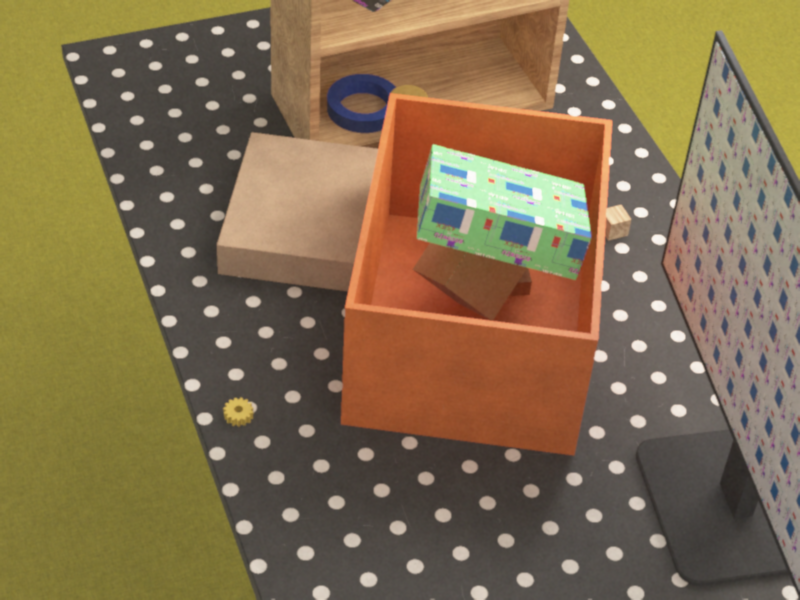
* **the cube seen at (616, 223) z distance from camera:** 2.33 metres
* **more remote of the point at (655, 272) and the box seen at (503, 212):** the point at (655, 272)
* **dist the cube seen at (616, 223) to the box seen at (503, 212):** 0.39 metres
* **the point at (790, 53) minus the point at (445, 492) depth:** 1.92 metres
* **the point at (502, 154) depth:** 2.25 metres
